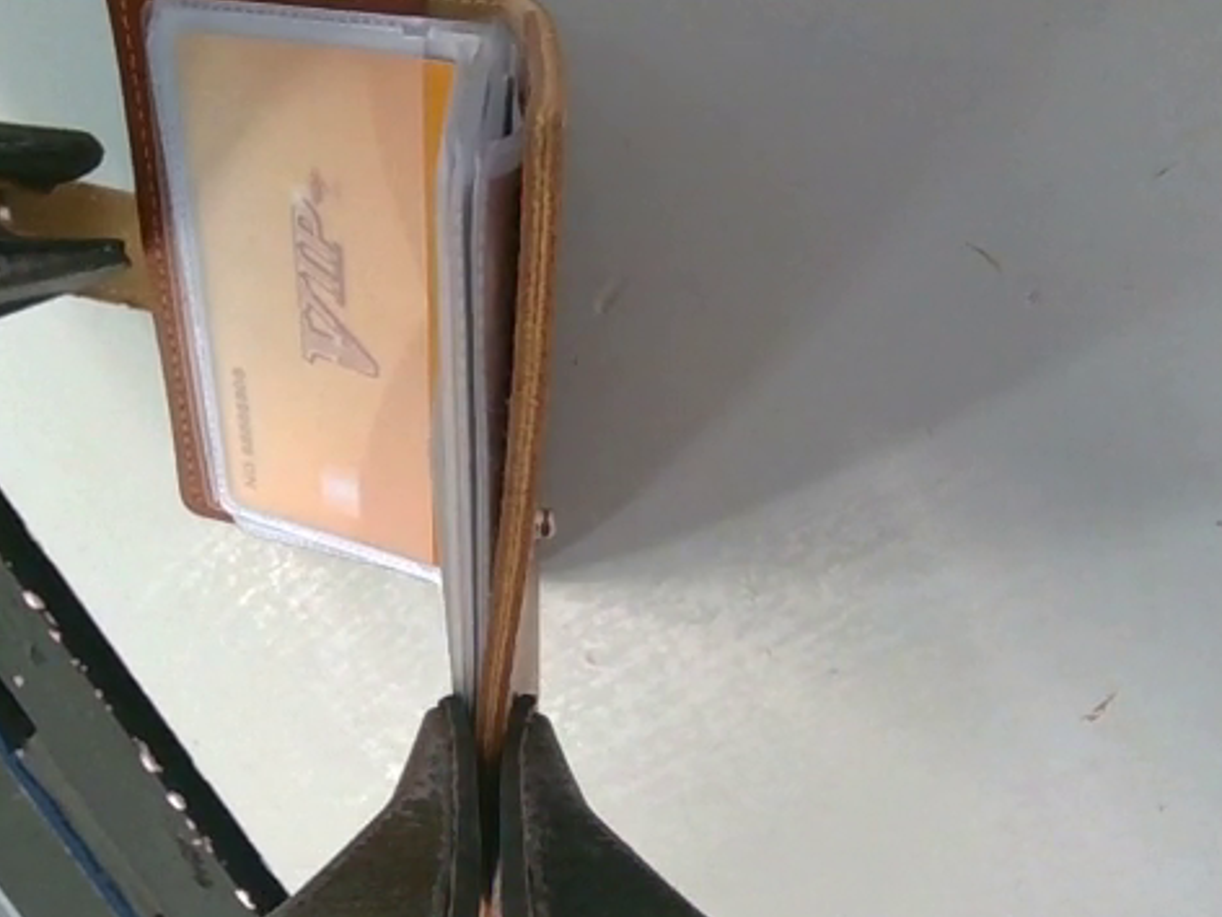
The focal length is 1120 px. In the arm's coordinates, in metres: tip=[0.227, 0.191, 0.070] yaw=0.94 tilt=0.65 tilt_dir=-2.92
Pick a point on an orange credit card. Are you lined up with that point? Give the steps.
Orange credit card: at (299, 117)
Spot straight below the gripper: (667, 560)
Offset right in the image: about -0.058 m
Offset up in the image: about 0.071 m
Image right, in the arm's axes = (cos(yaw), sin(yaw)) = (cos(0.94), sin(0.94)) = (0.590, 0.808)
Image up, in the arm's axes = (-sin(yaw), cos(yaw)) = (-0.808, 0.590)
Move = offset right * image right + offset up * image up = -0.058 * (0.590, 0.808) + 0.071 * (-0.808, 0.590) = (-0.092, -0.005) m
Goal = tip + move = (0.227, 0.191) + (-0.092, -0.005) = (0.135, 0.186) m
Distance to move = sqrt((-0.092)^2 + (-0.005)^2) = 0.092 m
Lined up (within 0.02 m)? 0.092 >= 0.02, so no
